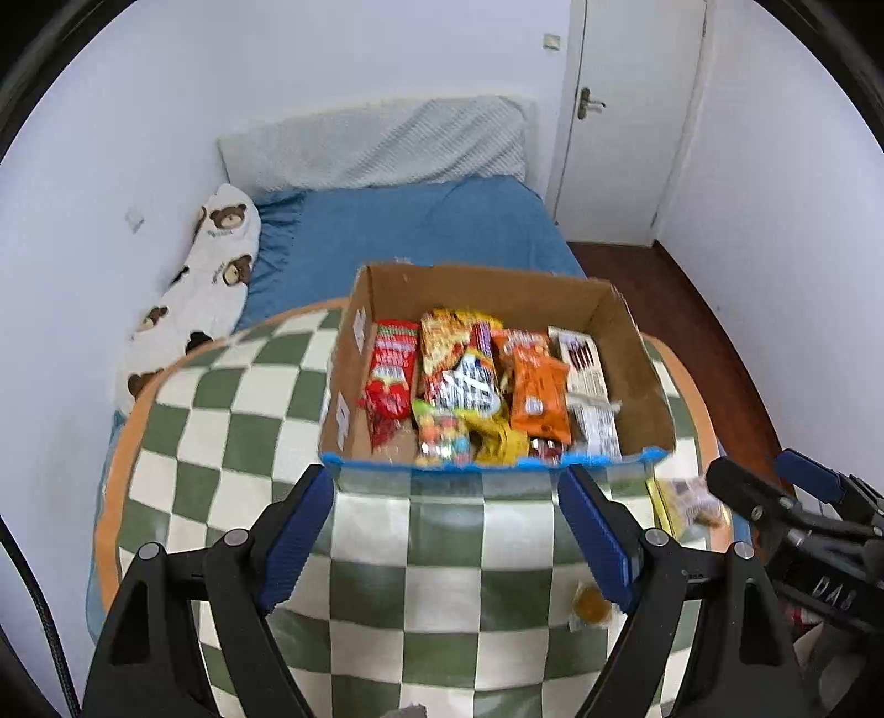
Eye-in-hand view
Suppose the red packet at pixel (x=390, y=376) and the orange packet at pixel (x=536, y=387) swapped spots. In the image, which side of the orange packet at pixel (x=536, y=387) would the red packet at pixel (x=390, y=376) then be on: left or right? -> right
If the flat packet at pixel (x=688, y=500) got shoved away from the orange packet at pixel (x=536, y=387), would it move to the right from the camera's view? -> yes
